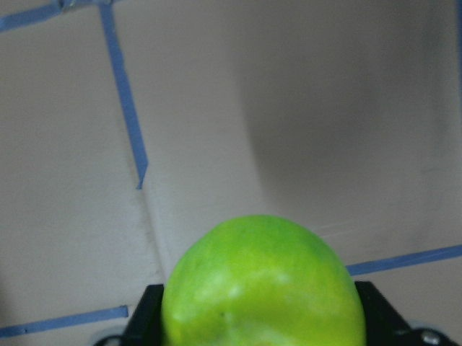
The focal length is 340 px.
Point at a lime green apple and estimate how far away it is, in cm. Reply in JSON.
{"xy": [260, 281], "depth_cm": 13.9}
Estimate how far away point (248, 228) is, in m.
0.15
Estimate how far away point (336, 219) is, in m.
0.26
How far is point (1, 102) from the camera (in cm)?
25.2
